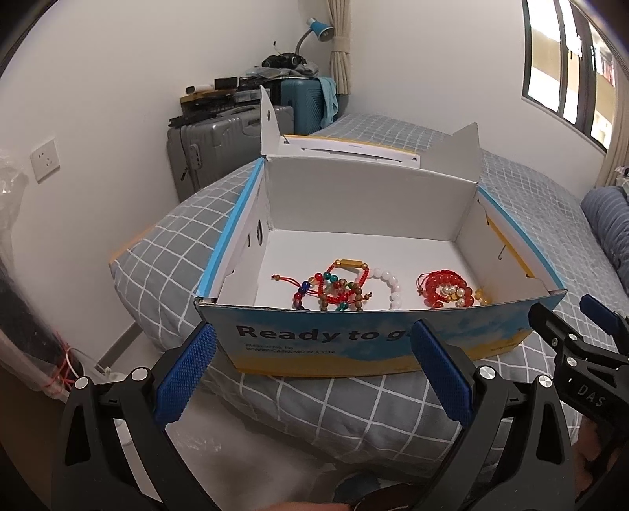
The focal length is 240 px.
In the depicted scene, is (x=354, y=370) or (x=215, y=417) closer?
(x=354, y=370)

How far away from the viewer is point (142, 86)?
18.44 inches

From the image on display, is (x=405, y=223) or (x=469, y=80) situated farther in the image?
(x=469, y=80)

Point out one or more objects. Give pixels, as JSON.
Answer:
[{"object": "blue lamp", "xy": [318, 28]}, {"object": "white bead bracelet", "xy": [393, 286]}]

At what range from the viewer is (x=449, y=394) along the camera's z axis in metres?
0.068

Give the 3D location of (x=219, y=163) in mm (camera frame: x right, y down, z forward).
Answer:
(-270, -276, 631)

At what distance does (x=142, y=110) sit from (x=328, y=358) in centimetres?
85.7

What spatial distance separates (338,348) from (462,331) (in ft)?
0.318

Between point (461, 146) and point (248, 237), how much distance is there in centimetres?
40.3

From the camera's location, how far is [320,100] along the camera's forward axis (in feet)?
3.106

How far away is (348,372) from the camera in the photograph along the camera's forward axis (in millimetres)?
203

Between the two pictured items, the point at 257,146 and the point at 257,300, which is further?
the point at 257,146

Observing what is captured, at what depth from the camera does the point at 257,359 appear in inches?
7.12

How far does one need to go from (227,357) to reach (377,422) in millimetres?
154

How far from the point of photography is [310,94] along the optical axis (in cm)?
86.9

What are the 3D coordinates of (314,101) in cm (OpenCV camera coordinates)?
(0.8, -69.5, 91.4)

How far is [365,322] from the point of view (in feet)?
0.443

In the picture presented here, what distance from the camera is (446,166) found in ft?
1.336
